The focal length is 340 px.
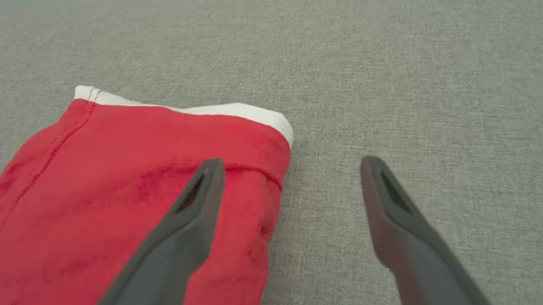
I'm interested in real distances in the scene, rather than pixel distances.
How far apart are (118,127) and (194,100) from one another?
0.071m

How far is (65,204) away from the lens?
173 mm

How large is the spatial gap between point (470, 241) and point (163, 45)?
0.273m

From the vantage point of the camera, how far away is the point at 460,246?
0.559 ft

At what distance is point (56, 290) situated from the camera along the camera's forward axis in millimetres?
160

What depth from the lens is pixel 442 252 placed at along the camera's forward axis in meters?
0.072

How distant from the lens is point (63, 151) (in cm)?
19.3

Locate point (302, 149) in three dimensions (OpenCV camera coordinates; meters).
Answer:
(0.020, -0.002, 0.215)

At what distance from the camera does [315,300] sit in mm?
172

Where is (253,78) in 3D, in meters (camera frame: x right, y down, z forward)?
(-0.013, -0.056, 0.254)

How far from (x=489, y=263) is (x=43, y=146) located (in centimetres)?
24.6

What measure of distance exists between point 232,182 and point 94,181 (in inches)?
2.85

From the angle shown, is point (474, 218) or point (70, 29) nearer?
point (474, 218)

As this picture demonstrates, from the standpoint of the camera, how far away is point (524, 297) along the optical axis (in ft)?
0.510

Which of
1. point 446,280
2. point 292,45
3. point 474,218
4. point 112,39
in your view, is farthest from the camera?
point 112,39

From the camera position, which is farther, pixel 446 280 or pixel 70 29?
pixel 70 29

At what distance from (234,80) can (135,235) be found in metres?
0.136

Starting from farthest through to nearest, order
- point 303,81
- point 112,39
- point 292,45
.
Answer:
1. point 112,39
2. point 292,45
3. point 303,81

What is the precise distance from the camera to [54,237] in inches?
6.59

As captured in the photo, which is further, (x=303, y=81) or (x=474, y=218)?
(x=303, y=81)

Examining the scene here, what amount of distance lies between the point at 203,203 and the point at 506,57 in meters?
0.237

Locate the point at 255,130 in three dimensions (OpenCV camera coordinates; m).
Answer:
(-0.008, -0.011, 0.177)

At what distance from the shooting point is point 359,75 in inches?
9.36
